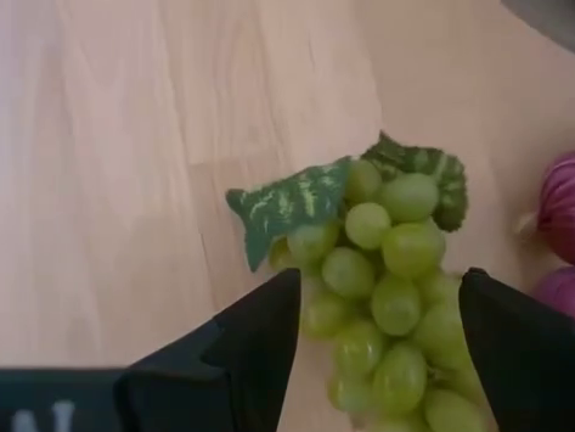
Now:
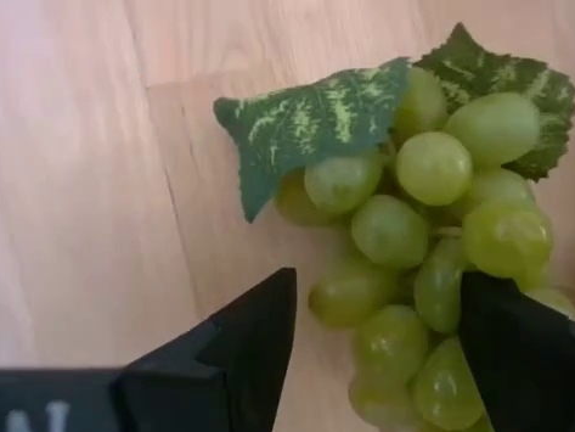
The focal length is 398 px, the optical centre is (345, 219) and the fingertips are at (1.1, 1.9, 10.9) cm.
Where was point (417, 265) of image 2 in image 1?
[370, 289]
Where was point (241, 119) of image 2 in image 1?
[244, 205]
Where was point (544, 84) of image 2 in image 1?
[445, 162]
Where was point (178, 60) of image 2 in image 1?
[211, 148]
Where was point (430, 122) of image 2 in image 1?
[369, 194]
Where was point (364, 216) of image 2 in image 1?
[328, 261]
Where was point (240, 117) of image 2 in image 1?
[243, 203]
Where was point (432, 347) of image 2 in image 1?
[386, 349]
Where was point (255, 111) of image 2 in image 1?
[254, 198]
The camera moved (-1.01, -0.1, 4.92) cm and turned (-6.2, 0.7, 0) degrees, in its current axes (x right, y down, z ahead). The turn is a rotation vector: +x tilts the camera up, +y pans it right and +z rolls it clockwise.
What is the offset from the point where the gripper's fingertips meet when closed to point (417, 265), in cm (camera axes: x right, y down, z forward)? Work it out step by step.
In image 1: (370, 289)
Lens distortion: small
Without the rotation = (370, 289) rotated by (6.2, -0.7, 0) degrees = (365, 245)
Disparity in x = 365 - 417 = -52 px
Pixels from centre = 365 - 345 = 20 px
Depth = (focal length × move right - pixels from centre × move ahead) / disparity = (398 × (-1.01) - 20 × 4.92) / (-52) = (-401.98 - 98.4) / (-52) = -500.38 / (-52) = 9.6 cm
Right of the camera = (x - centre x) × depth / focal length = (417 - 345) × 9.6 / 398 = 1.7 cm
Down from the camera = (y - centre y) × depth / focal length = (265 - 219) × 9.6 / 398 = 1.1 cm
From the fingertips = (right, down, depth) - fingertips = (1.7, 1.1, 9.6) - (1.1, 1.9, 10.9) = (0.6, -0.8, -1.3) cm
Would the fingertips close on that exact spot? maybe
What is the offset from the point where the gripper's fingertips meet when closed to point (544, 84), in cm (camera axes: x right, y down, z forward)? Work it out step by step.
In image 1: (445, 162)
Lens distortion: small
Without the rotation = (445, 162) rotated by (6.2, -0.7, 0) degrees = (442, 117)
Disparity in x = 442 - 544 = -102 px
Pixels from centre = 442 - 345 = 97 px
Depth = (focal length × move right - pixels from centre × move ahead) / disparity = (398 × (-1.01) - 97 × 4.92) / (-102) = (-401.98 - 477.24) / (-102) = -879.22 / (-102) = 8.6 cm
Right of the camera = (x - centre x) × depth / focal length = (544 - 345) × 8.6 / 398 = 4.3 cm
Down from the camera = (y - centre y) × depth / focal length = (84 - 219) × 8.6 / 398 = -2.9 cm
From the fingertips = (right, down, depth) - fingertips = (4.3, -2.9, 8.6) - (1.1, 1.9, 10.9) = (3.2, -4.8, -2.3) cm
Would the fingertips close on that exact spot? no
